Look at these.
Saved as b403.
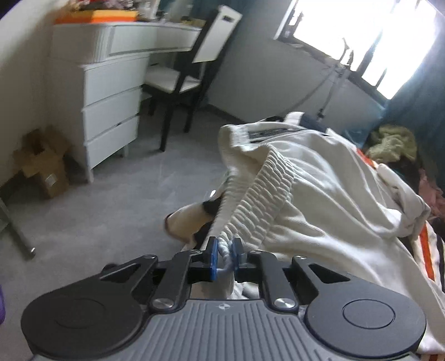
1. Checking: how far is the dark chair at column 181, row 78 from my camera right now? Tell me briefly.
The camera is 38.7 in from the dark chair at column 181, row 78.
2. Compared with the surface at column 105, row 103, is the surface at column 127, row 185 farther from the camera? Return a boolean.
True
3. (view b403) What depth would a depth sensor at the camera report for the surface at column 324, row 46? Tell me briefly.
About 51.2 in from the camera.
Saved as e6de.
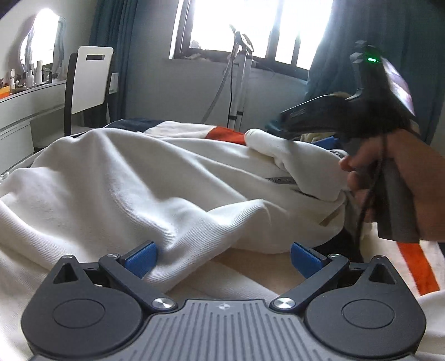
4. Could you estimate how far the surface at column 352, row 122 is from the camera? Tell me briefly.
Somewhere near 6.8 in.
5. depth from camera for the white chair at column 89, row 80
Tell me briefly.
Depth: 31.5 in.
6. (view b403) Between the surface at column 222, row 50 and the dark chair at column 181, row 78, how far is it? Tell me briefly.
Just about 29.1 in.
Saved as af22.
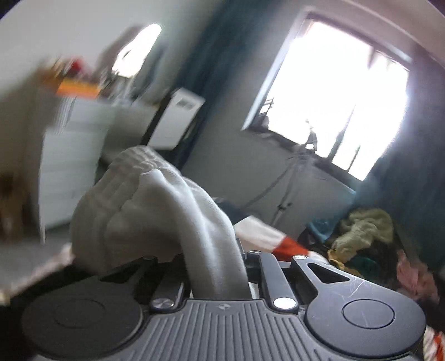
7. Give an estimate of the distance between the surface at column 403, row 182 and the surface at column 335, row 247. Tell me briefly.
roughly 33.9 in
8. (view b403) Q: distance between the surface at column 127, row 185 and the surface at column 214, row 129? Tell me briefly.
About 37.6 in.
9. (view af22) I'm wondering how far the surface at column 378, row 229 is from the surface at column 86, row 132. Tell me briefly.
Just about 74.9 in.
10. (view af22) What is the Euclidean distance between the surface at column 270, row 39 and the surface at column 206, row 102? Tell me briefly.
Looks like 33.0 in.
